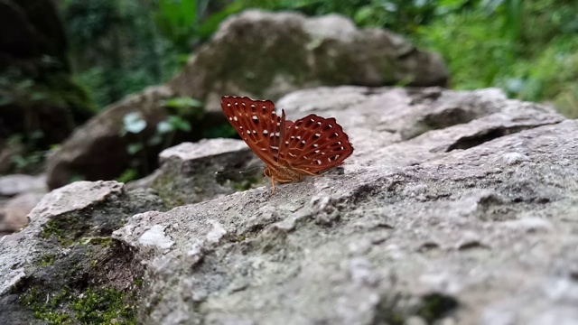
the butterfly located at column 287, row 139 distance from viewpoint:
16.5 centimeters
